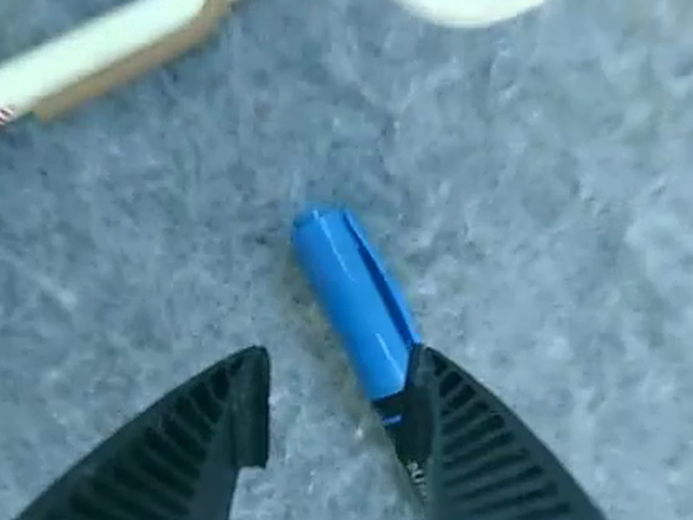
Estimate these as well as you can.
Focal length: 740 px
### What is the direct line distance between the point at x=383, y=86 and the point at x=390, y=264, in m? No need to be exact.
0.04 m.

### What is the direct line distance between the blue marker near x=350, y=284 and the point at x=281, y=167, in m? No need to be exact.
0.03 m.

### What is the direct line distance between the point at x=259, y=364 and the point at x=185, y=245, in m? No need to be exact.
0.05 m.

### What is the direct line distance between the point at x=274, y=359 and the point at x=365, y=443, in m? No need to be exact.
0.03 m.

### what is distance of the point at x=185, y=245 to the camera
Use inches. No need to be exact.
6 in.

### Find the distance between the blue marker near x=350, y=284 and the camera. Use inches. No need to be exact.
6 in.

